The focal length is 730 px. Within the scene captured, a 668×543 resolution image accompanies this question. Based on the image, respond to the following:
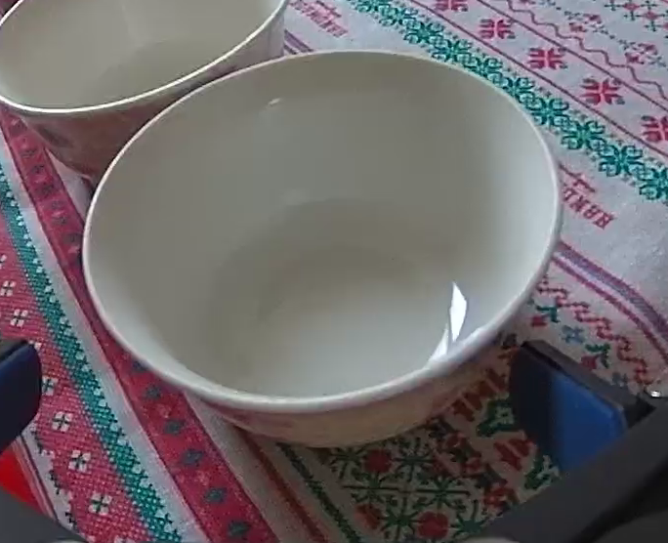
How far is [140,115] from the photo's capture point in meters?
0.194

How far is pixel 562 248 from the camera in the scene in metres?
0.206

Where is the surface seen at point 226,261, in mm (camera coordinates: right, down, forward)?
(-28, -3, 190)

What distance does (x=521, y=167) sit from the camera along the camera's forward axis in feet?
0.542

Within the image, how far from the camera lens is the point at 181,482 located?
6.85 inches

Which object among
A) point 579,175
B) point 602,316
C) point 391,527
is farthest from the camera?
point 579,175

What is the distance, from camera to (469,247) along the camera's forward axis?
0.608ft

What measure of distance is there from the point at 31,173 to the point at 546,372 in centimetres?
21.0

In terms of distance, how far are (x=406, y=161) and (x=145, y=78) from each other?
125mm

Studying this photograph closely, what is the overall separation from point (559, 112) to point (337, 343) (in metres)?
0.122

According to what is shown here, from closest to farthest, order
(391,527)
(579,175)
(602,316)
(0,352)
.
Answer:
(0,352) < (391,527) < (602,316) < (579,175)

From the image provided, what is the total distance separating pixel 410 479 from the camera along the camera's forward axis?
168 mm

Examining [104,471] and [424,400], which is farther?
[104,471]

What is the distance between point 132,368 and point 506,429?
0.334ft

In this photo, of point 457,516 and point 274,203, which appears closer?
point 457,516

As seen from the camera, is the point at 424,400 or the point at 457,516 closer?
the point at 424,400

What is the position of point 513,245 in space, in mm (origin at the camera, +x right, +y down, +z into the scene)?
(42, -5, 166)

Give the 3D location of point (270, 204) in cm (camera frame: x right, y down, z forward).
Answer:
(-1.7, -1.8, 19.8)

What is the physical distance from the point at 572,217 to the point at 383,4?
0.471 feet

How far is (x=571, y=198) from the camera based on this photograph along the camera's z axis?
0.712 ft

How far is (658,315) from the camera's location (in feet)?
0.608

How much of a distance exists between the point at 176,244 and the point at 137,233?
0.039 feet

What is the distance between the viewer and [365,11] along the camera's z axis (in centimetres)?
29.9
